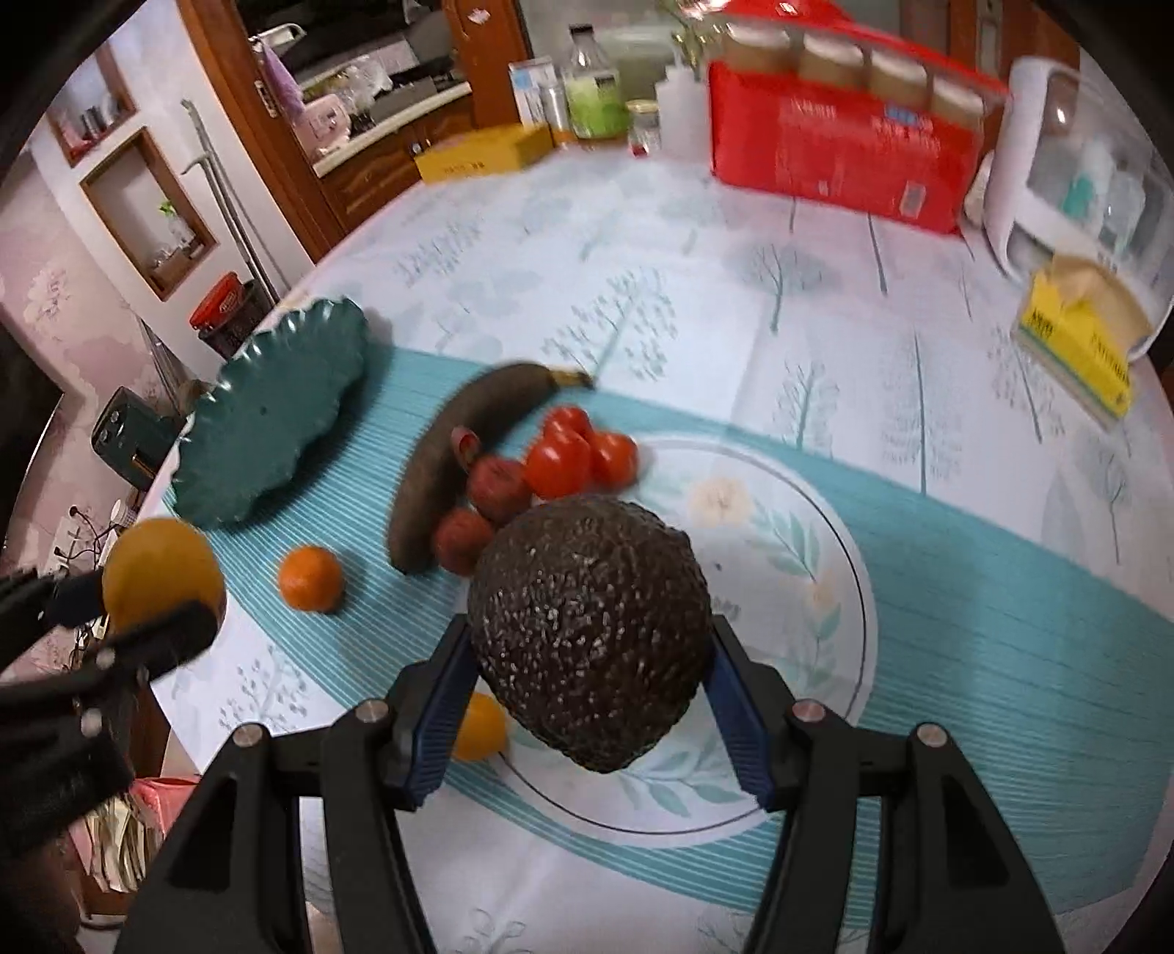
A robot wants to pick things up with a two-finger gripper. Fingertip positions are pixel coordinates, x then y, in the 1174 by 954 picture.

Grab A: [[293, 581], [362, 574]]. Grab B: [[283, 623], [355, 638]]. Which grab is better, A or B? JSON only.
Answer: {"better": "A", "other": "slips"}

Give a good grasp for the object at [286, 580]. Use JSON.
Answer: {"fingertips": [[306, 634], [345, 539]]}

